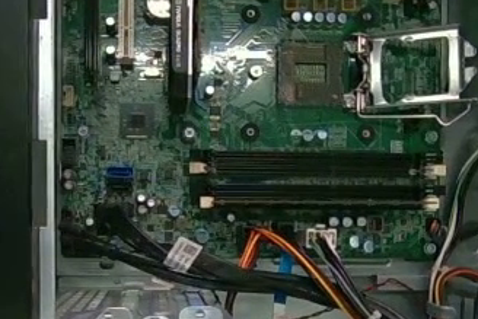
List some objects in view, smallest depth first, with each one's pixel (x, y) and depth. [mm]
1. black RAM module: [219, 195], 355 mm
2. black RAM module: [219, 165], 360 mm

